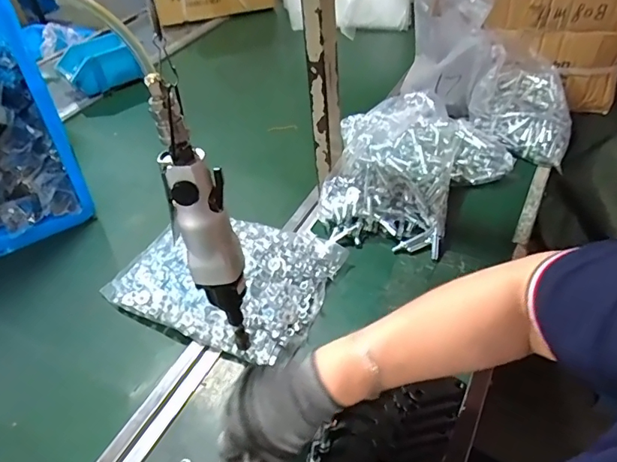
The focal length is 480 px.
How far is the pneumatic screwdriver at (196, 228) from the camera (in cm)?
44.4
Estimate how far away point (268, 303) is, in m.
0.615
